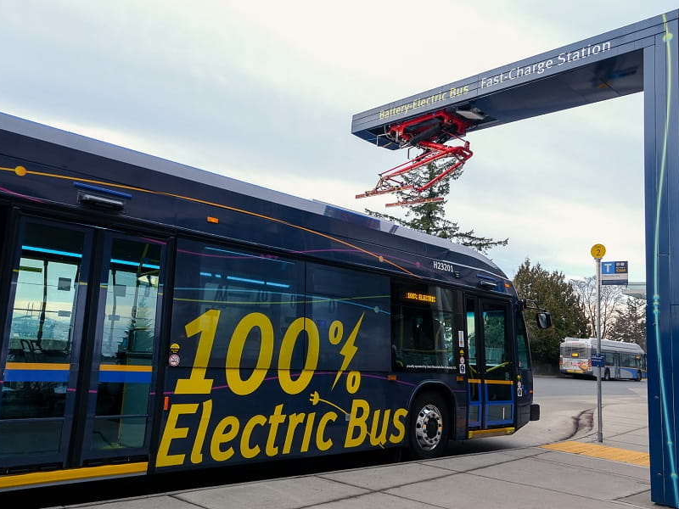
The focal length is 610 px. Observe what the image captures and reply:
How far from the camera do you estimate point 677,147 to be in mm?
6484

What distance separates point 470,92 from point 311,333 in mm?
4305

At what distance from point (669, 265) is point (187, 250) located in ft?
16.5

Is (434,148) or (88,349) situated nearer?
(88,349)

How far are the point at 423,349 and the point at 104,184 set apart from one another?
5.06m

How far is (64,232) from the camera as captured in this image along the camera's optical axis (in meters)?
5.39

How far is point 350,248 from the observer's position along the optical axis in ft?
26.3

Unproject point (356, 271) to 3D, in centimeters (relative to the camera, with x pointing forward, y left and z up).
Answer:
(805, -23, -23)

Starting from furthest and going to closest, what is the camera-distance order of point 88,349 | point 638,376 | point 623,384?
point 638,376
point 623,384
point 88,349

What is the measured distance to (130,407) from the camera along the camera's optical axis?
5.66 m

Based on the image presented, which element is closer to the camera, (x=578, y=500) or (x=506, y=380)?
(x=578, y=500)

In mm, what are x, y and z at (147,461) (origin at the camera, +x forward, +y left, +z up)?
(5752, 1800, -1936)

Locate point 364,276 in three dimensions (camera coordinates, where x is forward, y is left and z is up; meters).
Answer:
(8.15, -0.33, -0.30)

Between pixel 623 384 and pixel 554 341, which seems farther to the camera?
pixel 554 341

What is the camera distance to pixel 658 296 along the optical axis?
6.45 metres

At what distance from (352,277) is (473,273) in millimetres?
2986

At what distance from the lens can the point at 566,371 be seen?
46467 mm

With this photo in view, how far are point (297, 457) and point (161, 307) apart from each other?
2471 mm

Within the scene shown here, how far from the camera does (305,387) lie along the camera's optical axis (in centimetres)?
715

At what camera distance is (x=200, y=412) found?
6.14 meters

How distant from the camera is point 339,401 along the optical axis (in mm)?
7551

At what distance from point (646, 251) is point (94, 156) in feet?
18.9

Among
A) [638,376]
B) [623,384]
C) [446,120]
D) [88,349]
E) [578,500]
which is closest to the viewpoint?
[88,349]
